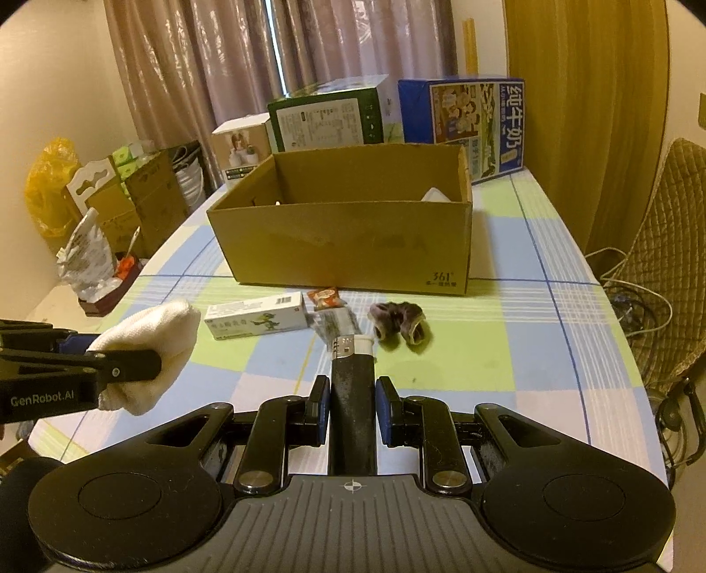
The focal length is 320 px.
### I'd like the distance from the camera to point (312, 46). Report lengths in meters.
Point (312, 46) sits about 1.197 m away.

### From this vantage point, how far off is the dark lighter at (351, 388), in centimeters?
Close to 13.1 cm.

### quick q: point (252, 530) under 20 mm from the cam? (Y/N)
N

